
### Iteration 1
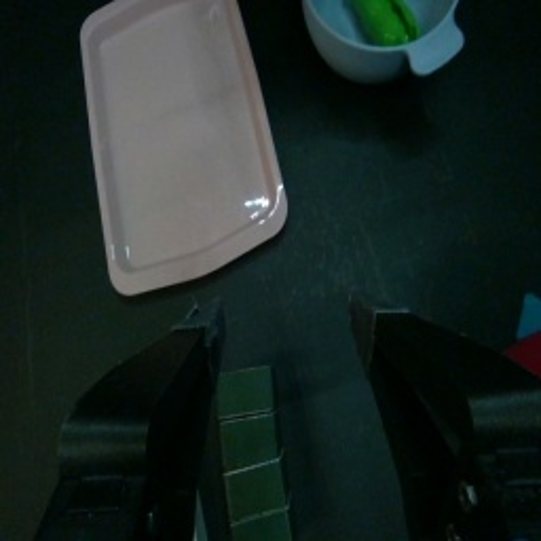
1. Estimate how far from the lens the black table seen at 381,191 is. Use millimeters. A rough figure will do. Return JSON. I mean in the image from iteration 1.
{"estimate_mm": 231}

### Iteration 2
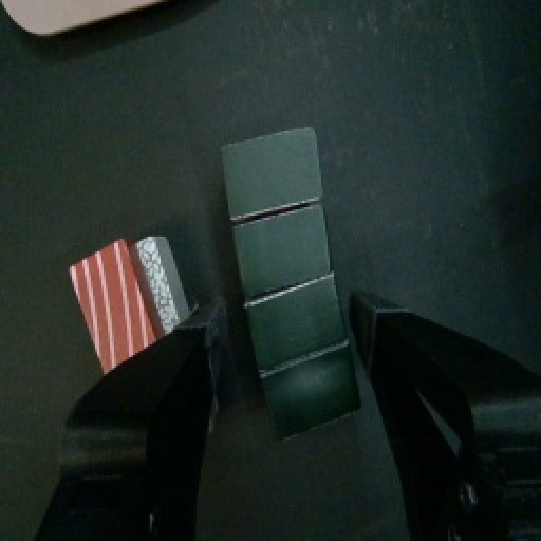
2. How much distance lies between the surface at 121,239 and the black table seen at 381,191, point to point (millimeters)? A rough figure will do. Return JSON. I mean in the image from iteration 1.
{"estimate_mm": 191}
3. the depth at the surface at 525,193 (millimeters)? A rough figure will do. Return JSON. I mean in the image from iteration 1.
{"estimate_mm": 219}
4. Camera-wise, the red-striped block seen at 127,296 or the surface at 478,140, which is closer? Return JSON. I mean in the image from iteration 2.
{"estimate": "red-striped block seen at 127,296"}
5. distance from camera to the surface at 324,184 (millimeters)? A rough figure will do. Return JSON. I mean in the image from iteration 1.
{"estimate_mm": 237}
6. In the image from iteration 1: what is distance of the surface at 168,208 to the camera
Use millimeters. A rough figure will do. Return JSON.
{"estimate_mm": 249}
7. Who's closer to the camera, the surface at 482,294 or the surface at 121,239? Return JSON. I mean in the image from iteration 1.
{"estimate": "surface at 482,294"}
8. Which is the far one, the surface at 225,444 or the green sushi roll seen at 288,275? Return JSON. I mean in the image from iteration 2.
{"estimate": "surface at 225,444"}
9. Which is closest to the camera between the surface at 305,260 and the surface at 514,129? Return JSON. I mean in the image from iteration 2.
{"estimate": "surface at 305,260"}
